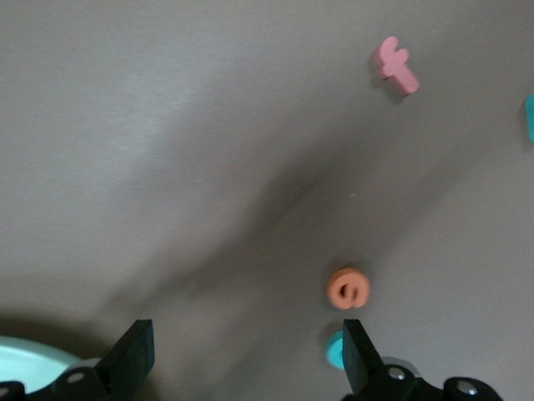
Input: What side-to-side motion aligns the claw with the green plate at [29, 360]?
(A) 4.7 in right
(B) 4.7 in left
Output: (B) 4.7 in left
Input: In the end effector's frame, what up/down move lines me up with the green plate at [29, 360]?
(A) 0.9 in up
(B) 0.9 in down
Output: (B) 0.9 in down
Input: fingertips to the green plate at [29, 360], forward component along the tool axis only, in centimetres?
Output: 0.7 cm.
